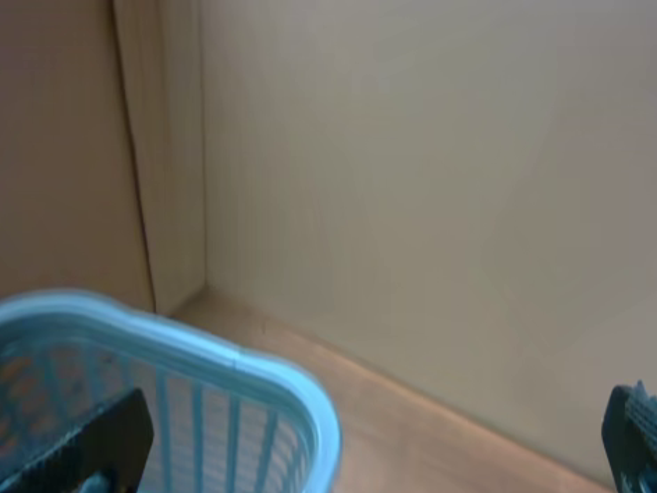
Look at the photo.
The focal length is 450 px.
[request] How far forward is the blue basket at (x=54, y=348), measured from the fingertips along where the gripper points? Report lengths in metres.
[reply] 0.243 m
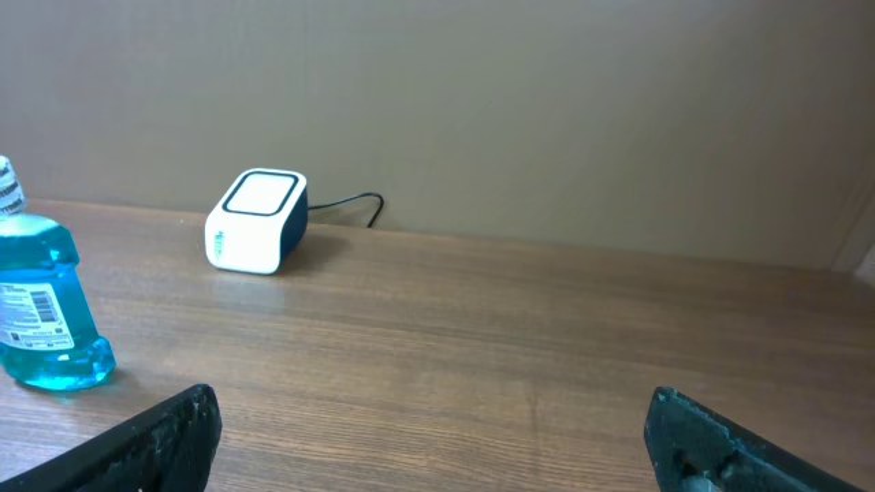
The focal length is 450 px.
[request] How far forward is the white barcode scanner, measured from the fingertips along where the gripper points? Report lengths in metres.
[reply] 0.387 m
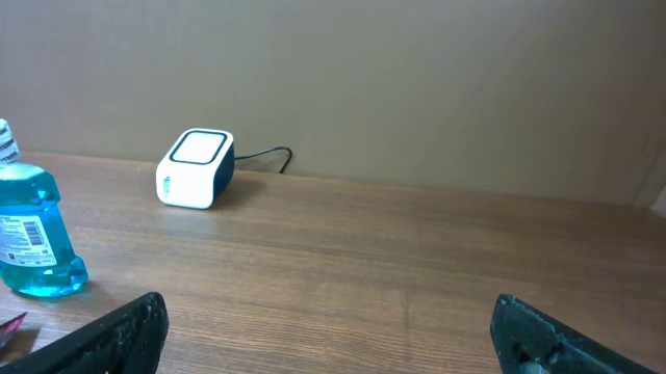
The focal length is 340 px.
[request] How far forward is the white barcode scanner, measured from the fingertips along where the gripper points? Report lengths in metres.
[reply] 0.388 m
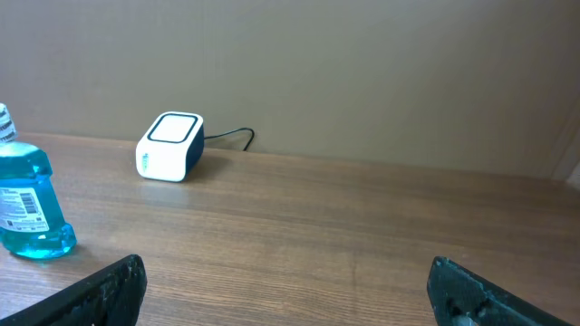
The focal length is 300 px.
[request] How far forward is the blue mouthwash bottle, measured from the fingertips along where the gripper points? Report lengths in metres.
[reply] 0.184 m
